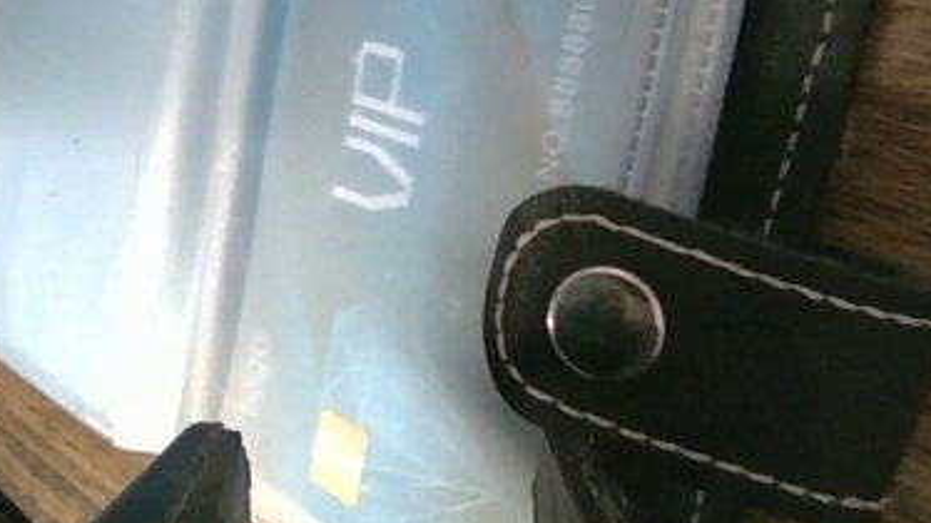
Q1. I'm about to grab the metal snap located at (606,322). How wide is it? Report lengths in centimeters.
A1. 1.0 cm

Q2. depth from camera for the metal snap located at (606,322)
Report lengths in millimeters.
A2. 85 mm

